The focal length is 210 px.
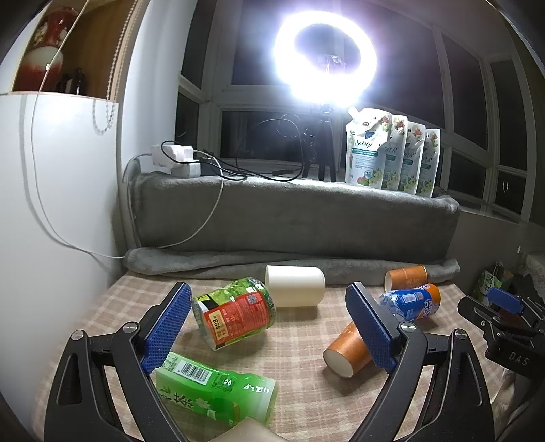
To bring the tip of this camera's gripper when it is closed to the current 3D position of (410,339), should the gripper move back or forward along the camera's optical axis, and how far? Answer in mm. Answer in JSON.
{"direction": "back", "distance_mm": 72}

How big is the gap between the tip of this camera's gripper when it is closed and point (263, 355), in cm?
18.9

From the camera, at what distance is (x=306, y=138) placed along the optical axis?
45.2cm

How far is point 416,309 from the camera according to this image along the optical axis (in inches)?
10.49

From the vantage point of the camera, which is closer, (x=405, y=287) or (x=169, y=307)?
(x=169, y=307)

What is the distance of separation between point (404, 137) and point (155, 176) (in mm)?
651

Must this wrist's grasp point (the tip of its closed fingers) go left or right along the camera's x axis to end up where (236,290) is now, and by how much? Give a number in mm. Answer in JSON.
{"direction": "left", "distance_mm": 43}

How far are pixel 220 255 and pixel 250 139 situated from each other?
3.007ft

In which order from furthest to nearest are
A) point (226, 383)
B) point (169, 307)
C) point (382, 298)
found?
point (382, 298) > point (226, 383) > point (169, 307)

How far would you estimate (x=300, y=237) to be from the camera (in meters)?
0.437

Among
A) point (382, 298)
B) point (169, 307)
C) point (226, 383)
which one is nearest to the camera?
point (169, 307)

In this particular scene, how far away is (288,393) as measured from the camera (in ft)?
0.633

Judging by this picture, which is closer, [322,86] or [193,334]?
[193,334]

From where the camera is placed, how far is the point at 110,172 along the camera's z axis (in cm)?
37.5

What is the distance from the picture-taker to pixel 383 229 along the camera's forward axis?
424 millimetres

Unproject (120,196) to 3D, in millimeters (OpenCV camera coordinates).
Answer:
(-365, -75, 417)

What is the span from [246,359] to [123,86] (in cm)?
61.1

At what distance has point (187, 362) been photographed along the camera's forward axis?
169 mm

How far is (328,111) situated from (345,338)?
0.492 meters

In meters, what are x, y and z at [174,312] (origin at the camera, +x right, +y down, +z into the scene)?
(-0.047, 0.042, 0.090)

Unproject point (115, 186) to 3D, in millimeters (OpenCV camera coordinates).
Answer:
(-370, -96, 402)

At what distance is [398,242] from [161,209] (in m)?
0.551

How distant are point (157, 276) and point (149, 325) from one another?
1.254 ft

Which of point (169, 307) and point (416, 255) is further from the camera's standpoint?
point (416, 255)

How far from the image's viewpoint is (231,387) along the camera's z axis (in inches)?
5.77

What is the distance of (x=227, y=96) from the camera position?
999 mm

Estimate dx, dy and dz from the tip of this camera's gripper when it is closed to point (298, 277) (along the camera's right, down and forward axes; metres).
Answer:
(0.049, 0.048, 0.203)
